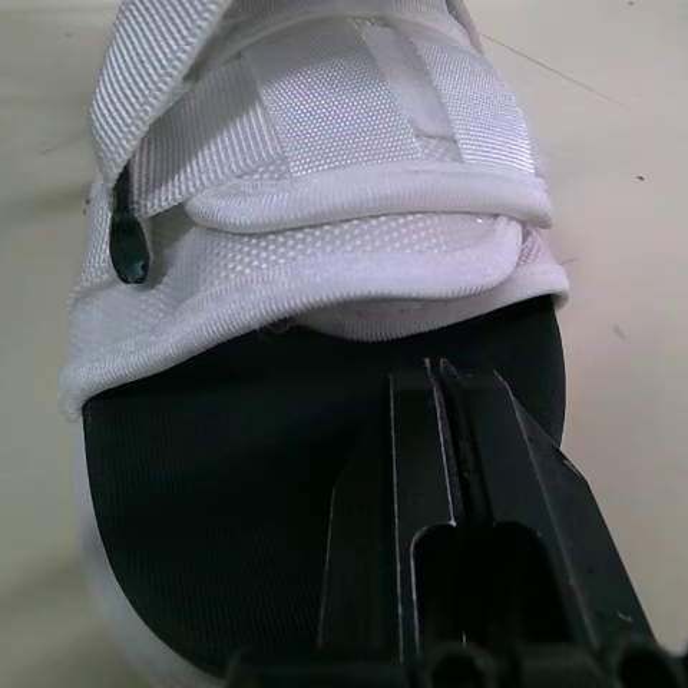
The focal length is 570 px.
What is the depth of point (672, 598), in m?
0.10
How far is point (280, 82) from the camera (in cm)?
10.8
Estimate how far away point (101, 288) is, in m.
0.11
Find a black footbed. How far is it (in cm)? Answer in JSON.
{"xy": [277, 473], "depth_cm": 9.6}
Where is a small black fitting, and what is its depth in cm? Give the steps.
Pixel: (128, 242)
Edge pixels: (113, 187), (136, 284)
Span in pixels = √((136 - 113)² + (284 - 187)²) = 100 px
Actual span ≈ 1.8 cm
Depth = focal length · actual span / span in pixels = 570 · 1.8 / 100 = 10.3 cm
